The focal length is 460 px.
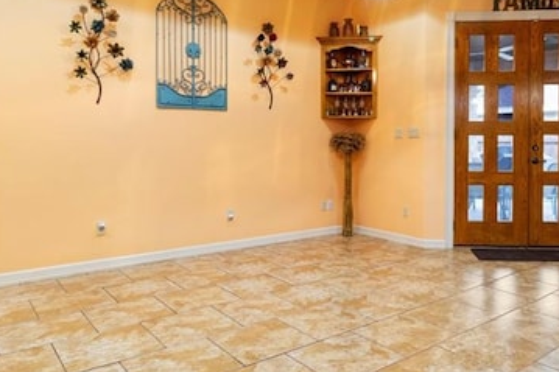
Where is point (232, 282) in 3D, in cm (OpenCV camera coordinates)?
(-35, 77, 387)

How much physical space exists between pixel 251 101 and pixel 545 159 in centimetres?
321

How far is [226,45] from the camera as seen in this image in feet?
15.6

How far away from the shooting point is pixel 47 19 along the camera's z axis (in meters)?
3.91

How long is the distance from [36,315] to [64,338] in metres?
0.51

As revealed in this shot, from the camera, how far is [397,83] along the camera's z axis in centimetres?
503

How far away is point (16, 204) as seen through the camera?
395 centimetres

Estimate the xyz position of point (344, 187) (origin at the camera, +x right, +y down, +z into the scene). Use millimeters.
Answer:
(831, 9, 5593)

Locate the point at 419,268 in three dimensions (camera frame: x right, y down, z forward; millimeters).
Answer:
(1290, 745, 4088)

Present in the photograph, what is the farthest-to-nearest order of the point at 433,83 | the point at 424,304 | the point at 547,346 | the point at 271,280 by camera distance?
the point at 433,83, the point at 271,280, the point at 424,304, the point at 547,346

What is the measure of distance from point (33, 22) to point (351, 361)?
3.53 meters

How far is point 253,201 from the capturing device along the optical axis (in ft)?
16.7

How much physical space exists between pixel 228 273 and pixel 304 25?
9.64ft

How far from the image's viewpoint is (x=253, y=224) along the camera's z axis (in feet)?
16.8

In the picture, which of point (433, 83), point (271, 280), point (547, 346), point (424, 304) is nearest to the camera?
point (547, 346)

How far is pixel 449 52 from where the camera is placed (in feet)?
15.2

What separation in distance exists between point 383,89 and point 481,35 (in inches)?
48.6

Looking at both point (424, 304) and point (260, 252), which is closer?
point (424, 304)

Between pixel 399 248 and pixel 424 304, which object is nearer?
pixel 424 304

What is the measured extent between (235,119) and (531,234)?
3.38 metres

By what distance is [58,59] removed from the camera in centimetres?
398

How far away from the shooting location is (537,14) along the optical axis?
4355 mm

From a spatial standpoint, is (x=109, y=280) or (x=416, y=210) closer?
(x=109, y=280)
